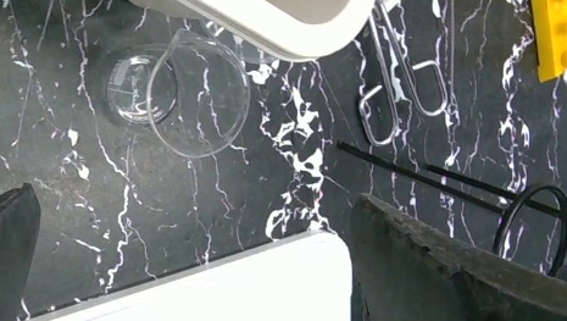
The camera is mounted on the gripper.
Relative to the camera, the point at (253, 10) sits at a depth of 17.1 cm.
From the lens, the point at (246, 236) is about 37.3 cm away.
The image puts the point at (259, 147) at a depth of 36.6 cm.
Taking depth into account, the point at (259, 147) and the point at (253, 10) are 19.9 cm apart.
